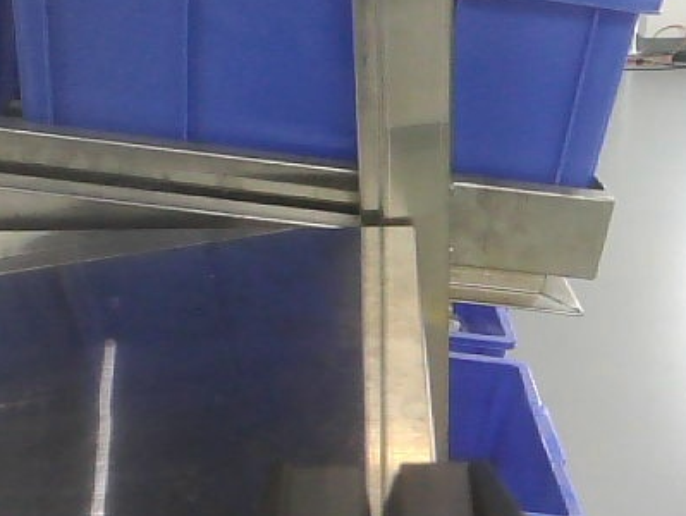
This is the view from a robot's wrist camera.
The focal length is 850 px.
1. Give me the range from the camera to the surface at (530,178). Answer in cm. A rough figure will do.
Depth: 66cm.
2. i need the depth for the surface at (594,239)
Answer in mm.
Looks like 651mm.
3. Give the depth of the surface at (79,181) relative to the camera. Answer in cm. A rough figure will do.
Maybe 64cm.
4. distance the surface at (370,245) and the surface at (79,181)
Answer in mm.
Straight line: 229mm.
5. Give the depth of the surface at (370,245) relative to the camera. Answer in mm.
About 565mm from the camera.
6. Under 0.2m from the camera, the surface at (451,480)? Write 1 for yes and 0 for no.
1
